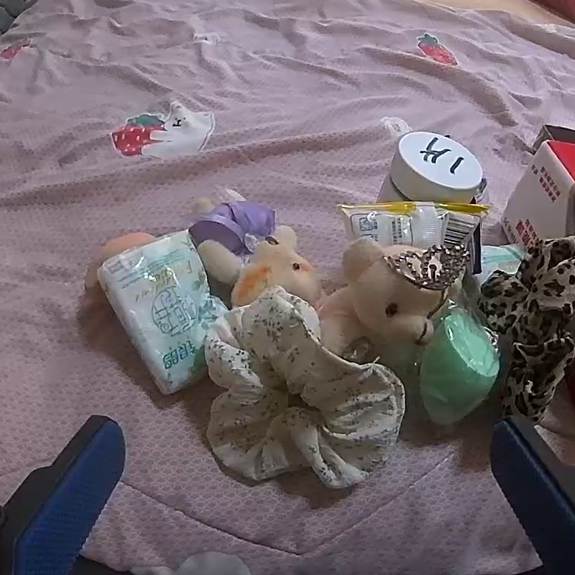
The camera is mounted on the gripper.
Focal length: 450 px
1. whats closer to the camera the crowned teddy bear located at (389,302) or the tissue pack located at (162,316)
I'd say the crowned teddy bear.
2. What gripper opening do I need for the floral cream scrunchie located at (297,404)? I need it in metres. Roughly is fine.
About 0.10 metres across.
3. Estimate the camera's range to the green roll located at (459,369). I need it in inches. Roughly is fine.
Depth: 8 inches.
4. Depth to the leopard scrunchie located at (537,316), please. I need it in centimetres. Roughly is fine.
It's 21 centimetres away.
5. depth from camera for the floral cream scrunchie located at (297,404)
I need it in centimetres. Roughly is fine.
About 21 centimetres from the camera.
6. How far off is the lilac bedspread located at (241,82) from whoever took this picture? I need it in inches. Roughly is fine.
The depth is 17 inches.
